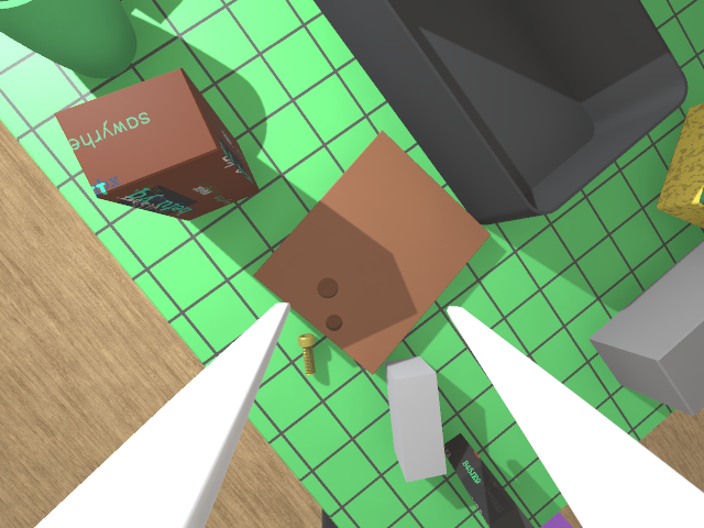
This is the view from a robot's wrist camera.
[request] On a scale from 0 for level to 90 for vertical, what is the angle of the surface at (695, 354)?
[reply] 0 degrees
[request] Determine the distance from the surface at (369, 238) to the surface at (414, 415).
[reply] 130 millimetres
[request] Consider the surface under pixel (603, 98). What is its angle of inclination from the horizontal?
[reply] 90 degrees
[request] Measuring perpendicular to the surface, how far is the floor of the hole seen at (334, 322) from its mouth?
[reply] 9 millimetres
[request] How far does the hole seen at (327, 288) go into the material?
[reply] 8 millimetres
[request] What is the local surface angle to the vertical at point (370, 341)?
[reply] 90 degrees
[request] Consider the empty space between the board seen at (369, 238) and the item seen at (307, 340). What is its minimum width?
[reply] 6 millimetres
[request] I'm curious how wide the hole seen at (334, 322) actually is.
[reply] 12 millimetres
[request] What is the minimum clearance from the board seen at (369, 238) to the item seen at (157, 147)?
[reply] 39 millimetres
